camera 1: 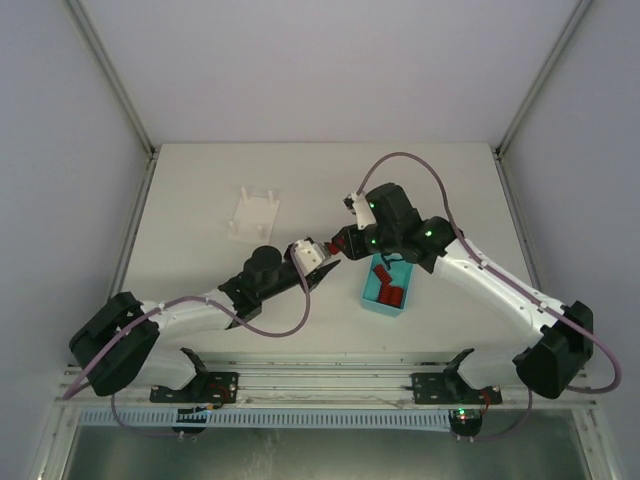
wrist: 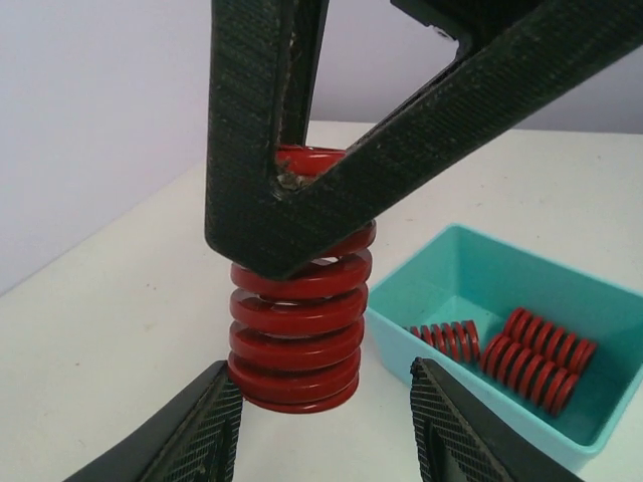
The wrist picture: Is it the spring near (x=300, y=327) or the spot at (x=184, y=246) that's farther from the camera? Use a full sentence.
Checking the spring near (x=300, y=327) against the spot at (x=184, y=246), the farther from the camera turns out to be the spot at (x=184, y=246).

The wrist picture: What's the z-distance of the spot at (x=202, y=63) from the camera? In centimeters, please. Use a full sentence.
Looking through the camera, the spot at (x=202, y=63) is about 63.5 centimetres away.

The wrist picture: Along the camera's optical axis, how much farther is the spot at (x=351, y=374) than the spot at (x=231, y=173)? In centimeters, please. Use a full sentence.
How much farther the spot at (x=351, y=374) is than the spot at (x=231, y=173) from the camera: 2.4 centimetres.

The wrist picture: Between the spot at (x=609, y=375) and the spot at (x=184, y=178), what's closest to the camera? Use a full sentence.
Between the spot at (x=609, y=375) and the spot at (x=184, y=178), the lens is nearest to the spot at (x=609, y=375).

